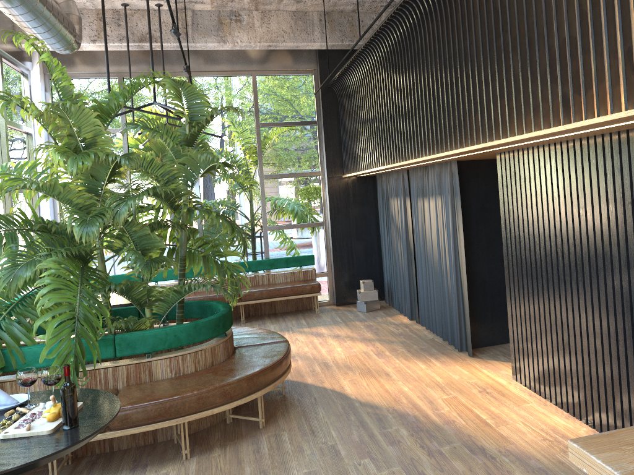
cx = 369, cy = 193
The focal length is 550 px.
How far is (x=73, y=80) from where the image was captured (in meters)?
7.97

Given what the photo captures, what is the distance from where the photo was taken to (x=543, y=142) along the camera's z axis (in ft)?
12.9

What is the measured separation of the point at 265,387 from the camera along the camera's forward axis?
424cm

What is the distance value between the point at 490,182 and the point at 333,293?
12.6 ft

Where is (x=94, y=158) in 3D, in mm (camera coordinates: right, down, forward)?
(-2145, -273, 4286)

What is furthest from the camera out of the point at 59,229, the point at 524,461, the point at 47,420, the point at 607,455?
the point at 59,229

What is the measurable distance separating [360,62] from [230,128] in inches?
103

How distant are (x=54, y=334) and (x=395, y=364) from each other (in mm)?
3142

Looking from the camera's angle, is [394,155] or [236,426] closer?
[236,426]

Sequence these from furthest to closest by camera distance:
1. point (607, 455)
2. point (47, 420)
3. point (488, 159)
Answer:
point (488, 159)
point (47, 420)
point (607, 455)

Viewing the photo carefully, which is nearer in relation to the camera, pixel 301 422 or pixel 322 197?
pixel 301 422

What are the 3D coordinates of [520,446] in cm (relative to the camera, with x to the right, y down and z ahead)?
(101, 168, 365)

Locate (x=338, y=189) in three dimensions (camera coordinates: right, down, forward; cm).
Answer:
(-49, -6, 870)

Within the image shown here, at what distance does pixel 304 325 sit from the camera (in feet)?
24.7

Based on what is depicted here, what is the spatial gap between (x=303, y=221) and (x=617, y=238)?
5.94 metres

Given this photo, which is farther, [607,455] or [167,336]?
[167,336]

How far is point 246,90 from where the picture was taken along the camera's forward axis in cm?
859

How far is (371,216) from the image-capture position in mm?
8836

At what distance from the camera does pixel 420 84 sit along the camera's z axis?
5208mm

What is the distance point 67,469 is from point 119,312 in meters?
1.60

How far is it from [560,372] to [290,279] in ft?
16.8

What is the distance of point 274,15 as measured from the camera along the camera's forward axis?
784 centimetres

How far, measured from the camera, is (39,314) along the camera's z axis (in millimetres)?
3795
